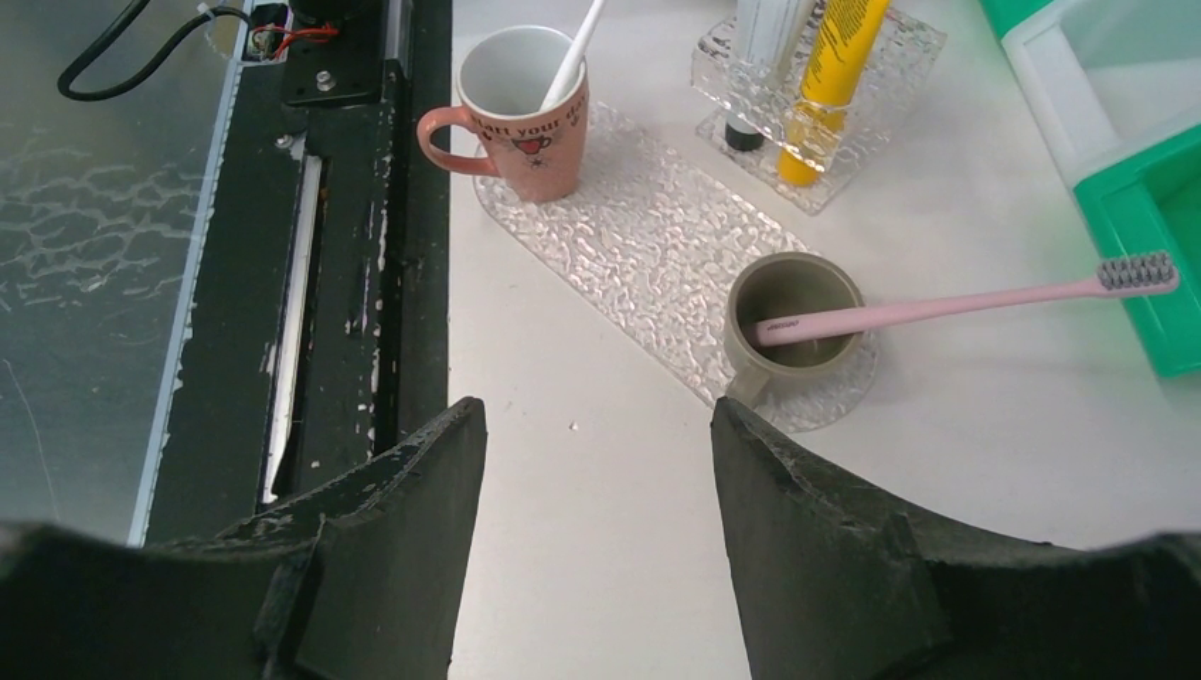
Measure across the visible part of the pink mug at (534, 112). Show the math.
Actual span ≈ 7.2 cm
Opposite edges: (458, 83), (585, 132)
Span in pixels = √((585 − 458)² + (132 − 83)²) = 136 px
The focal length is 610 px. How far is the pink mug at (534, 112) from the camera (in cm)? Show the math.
Distance = focal length × actual span ÷ span in pixels = 610 × 7.2 ÷ 136 = 32.3 cm
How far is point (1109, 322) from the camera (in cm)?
34.8
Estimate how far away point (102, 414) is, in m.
0.347
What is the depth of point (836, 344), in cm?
29.8
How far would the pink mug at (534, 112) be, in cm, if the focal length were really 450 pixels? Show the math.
Distance = focal length × actual span ÷ span in pixels = 450 × 7.2 ÷ 136 = 23.8 cm
